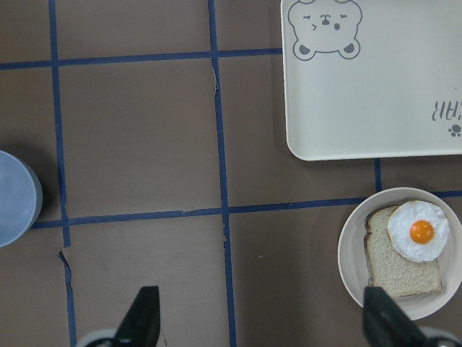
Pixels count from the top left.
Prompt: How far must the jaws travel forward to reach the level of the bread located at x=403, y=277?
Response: 331 millimetres forward.

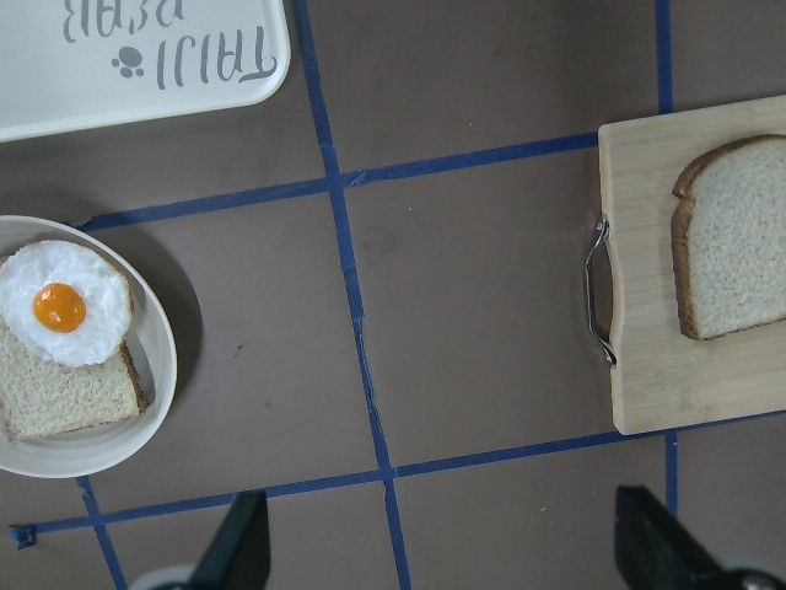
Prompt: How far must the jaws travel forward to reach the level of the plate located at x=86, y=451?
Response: 270 millimetres forward.

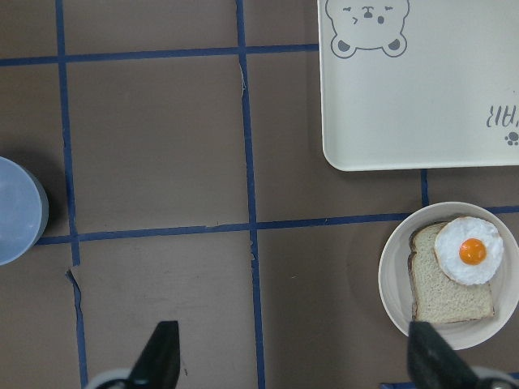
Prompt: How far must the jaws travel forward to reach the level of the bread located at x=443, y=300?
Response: 336 millimetres forward.

